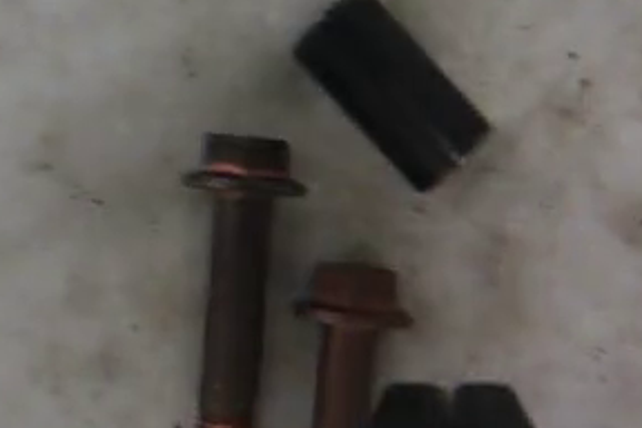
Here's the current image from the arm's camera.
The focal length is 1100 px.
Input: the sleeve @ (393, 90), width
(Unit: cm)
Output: 1.7cm
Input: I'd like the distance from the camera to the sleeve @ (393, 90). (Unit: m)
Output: 0.186m
